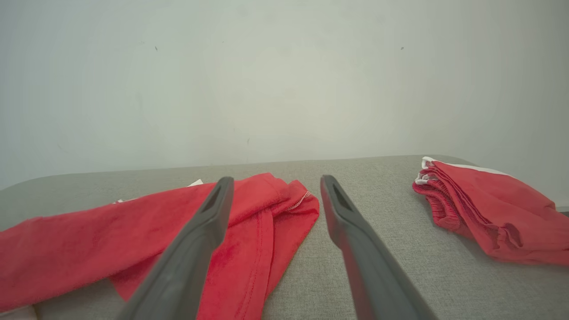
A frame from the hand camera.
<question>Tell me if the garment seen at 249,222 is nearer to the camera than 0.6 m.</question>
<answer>Yes</answer>
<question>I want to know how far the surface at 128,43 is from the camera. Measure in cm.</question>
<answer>The camera is 50.2 cm from the surface at 128,43.</answer>
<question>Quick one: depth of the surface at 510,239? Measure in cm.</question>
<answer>Looks like 18.5 cm.</answer>
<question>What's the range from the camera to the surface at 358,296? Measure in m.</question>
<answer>Depth: 0.065 m.</answer>
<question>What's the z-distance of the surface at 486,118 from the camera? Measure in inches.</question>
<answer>The depth is 21.2 in.</answer>
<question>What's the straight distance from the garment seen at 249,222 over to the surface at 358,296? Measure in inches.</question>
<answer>~7.3 in</answer>
